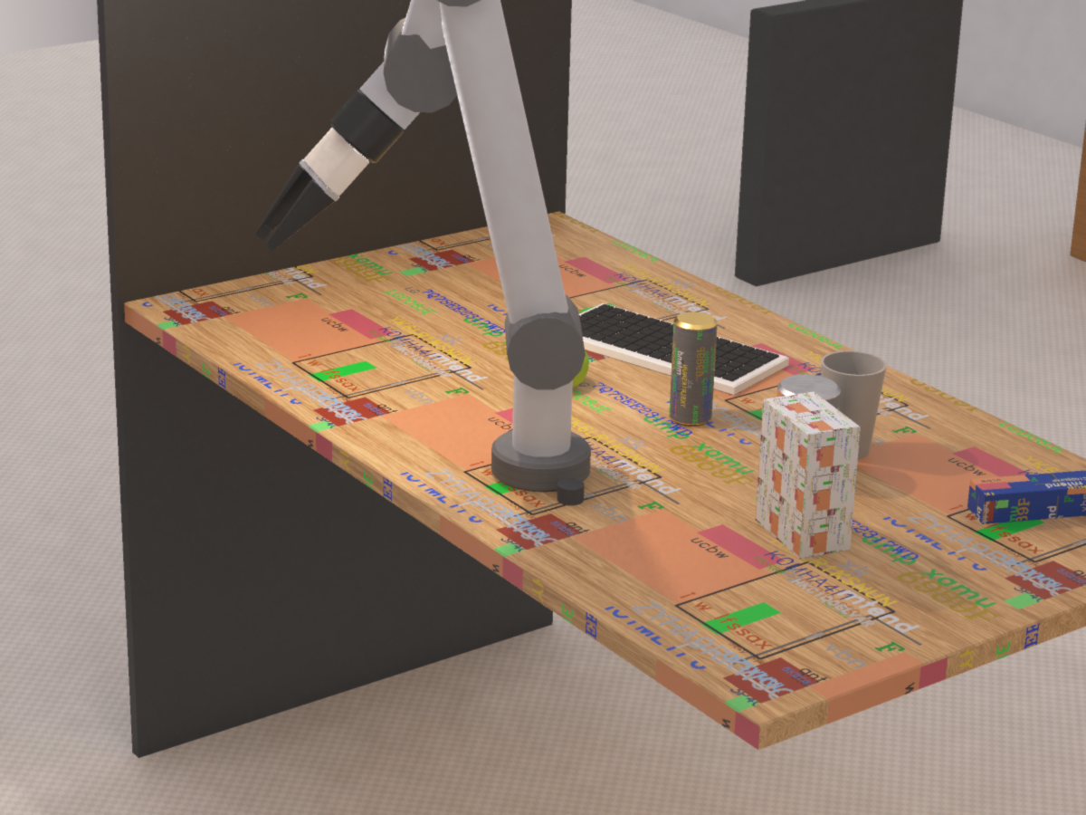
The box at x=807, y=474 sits 2.65 m from the camera.
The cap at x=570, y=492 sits 2.80 m from the camera.
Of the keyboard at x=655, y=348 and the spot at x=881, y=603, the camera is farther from the keyboard at x=655, y=348.
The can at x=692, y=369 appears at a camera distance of 2.98 m.
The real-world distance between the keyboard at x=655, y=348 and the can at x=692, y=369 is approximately 0.23 m.
